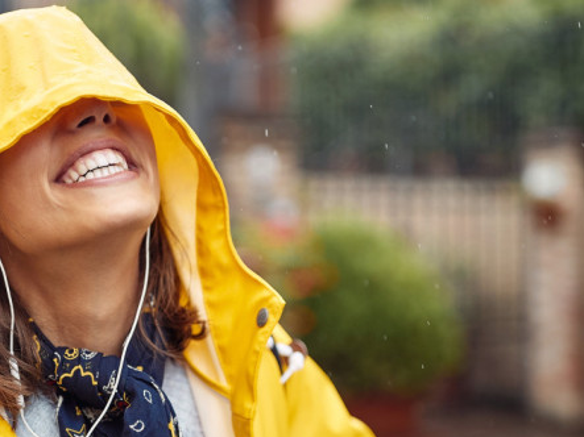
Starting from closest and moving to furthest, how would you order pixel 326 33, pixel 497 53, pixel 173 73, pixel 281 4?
pixel 173 73 → pixel 497 53 → pixel 326 33 → pixel 281 4

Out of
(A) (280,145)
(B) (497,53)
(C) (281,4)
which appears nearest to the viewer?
(A) (280,145)

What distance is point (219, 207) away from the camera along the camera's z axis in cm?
177

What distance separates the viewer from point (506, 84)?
9.98 m

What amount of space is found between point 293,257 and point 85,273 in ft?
15.6

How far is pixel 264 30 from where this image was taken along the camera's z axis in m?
16.8

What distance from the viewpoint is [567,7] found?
9.07 metres

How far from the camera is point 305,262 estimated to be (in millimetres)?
6301

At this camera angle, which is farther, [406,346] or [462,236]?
[462,236]

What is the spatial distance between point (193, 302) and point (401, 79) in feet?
33.2

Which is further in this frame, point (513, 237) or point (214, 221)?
point (513, 237)

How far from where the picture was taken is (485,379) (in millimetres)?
8495

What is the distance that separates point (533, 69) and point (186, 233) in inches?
322

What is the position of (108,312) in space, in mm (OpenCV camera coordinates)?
(-313, 161, 1587)

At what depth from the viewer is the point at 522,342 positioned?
8426 mm

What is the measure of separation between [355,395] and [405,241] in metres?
2.10

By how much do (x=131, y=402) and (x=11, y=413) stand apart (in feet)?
0.64

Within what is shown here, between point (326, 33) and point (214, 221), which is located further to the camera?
point (326, 33)

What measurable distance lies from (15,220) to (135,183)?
0.65ft

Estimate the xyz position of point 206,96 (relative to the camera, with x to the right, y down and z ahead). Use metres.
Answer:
(-0.71, -1.00, 7.83)

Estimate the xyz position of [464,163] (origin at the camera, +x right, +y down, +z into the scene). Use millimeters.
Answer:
(1667, -523, 9446)

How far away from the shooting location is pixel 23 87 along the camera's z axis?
4.67 feet

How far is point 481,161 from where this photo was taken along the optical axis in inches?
368
